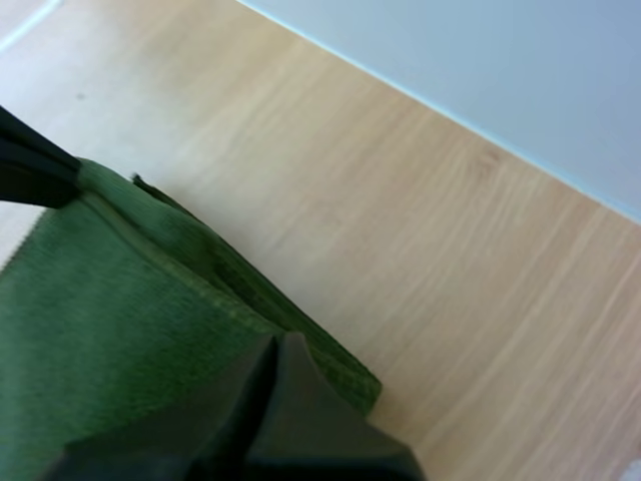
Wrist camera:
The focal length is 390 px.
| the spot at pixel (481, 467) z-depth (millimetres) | 139 |
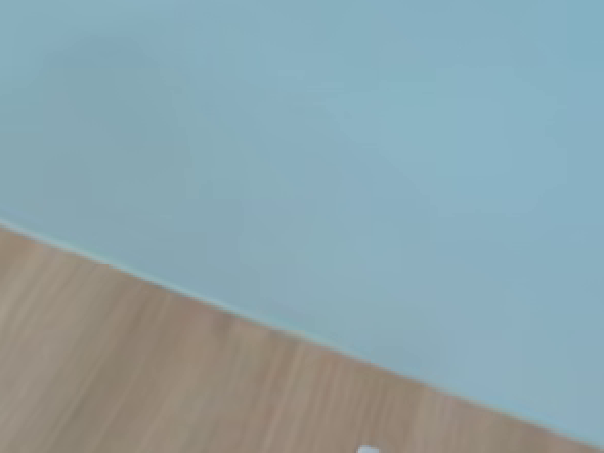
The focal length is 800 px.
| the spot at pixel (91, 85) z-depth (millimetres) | 426 |
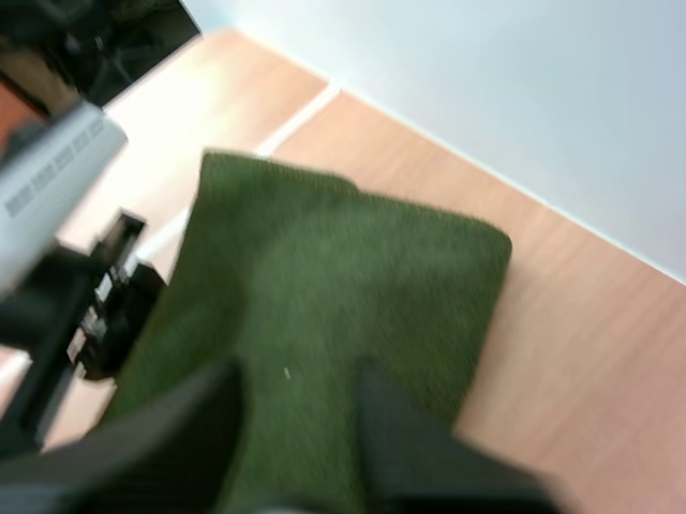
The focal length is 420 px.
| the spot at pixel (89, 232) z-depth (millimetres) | 365 |
